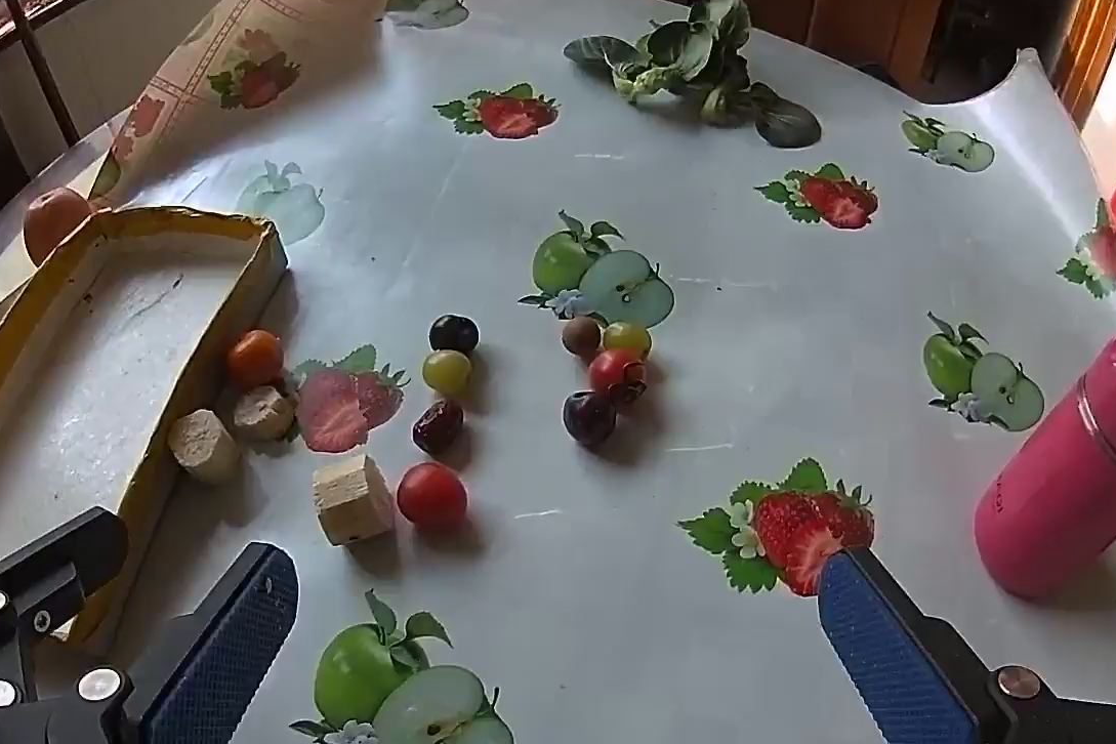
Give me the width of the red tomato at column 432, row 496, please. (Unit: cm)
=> 3.3
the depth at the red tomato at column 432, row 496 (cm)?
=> 27.6
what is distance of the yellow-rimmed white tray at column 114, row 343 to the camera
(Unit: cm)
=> 36.3
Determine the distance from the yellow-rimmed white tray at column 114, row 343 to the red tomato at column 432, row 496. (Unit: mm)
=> 277
